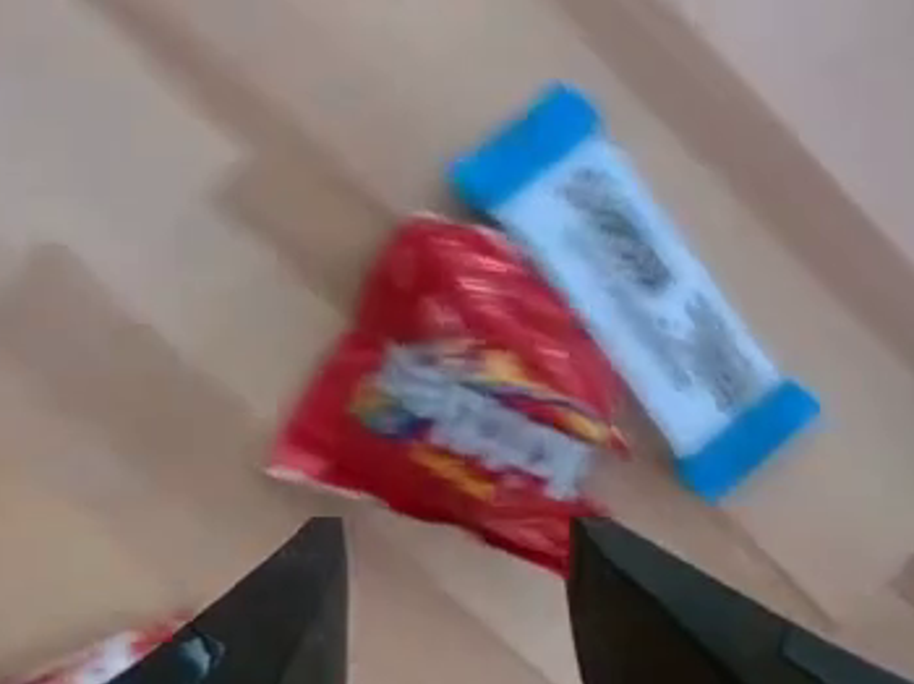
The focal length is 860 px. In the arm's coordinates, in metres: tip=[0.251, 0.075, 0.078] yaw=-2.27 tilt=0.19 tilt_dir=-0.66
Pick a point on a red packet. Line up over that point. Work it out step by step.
Red packet: pixel (455, 424)
Spot straight below the gripper: (448, 449)
Offset right in the picture ≈ 0.001 m
Offset up in the picture ≈ 0.005 m
Picture right, in the arm's axes = (cos(yaw), sin(yaw)) = (cos(-2.27), sin(-2.27)) = (-0.644, -0.765)
Picture up, in the arm's axes = (-sin(yaw), cos(yaw)) = (0.765, -0.644)
Move = offset right × picture right + offset up × picture up = 0.001 × (-0.644, -0.765) + 0.005 × (0.765, -0.644) = (0.003, -0.004) m
Target = tip + move = (0.251, 0.075) + (0.003, -0.004) = (0.254, 0.071) m
Distance to move = √(0.003² + (-0.004)²) = 0.005 m
Lined up before the move (within 0.02 m)? 0.005 < 0.02, so yes
